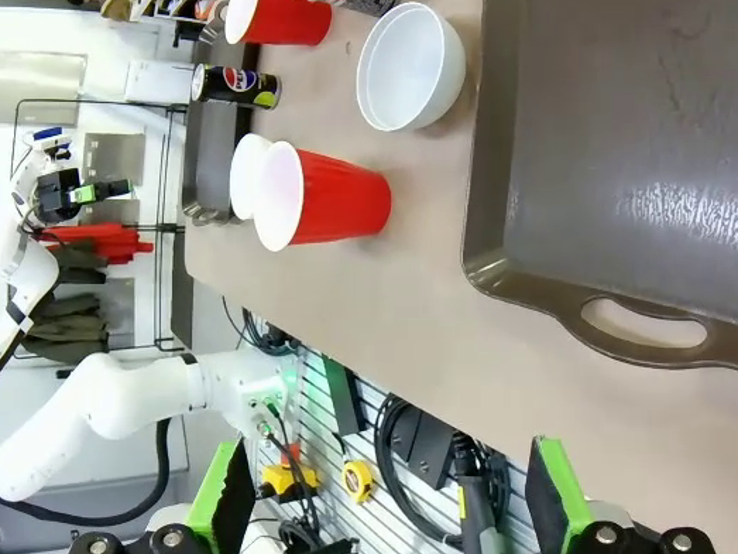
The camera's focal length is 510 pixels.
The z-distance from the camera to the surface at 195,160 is 100.6 centimetres.
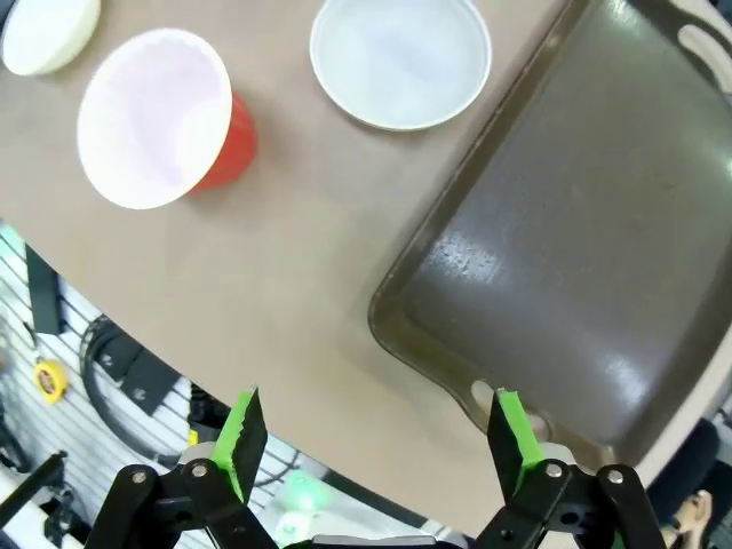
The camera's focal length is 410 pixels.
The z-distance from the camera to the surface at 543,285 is 29.2 centimetres.
